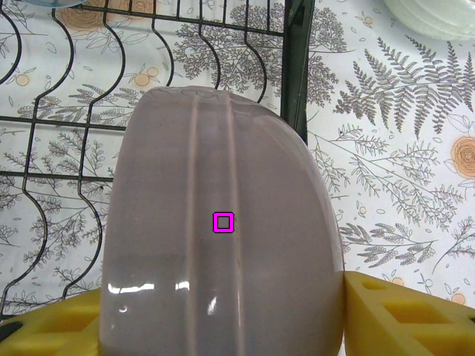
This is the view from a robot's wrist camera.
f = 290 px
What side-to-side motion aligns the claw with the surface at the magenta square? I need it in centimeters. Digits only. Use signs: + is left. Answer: 0.5
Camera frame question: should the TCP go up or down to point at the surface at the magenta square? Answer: up
